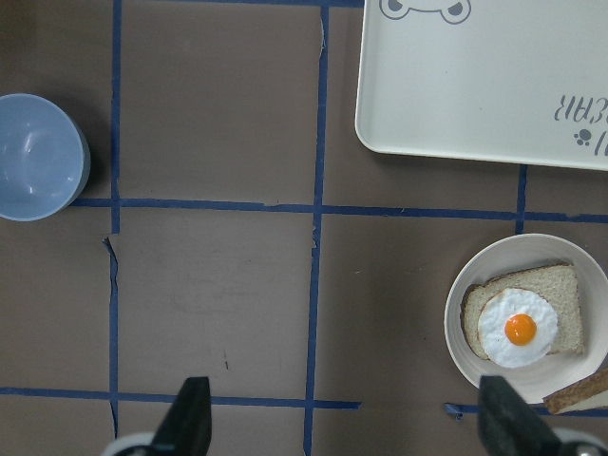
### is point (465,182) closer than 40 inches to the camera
Yep

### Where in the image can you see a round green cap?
I don't see a round green cap.

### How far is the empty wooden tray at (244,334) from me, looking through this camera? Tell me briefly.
I can't answer that: there isn't an empty wooden tray in the photo.

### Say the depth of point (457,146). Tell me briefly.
Relative to the camera, point (457,146) sits at a depth of 20.3 inches.

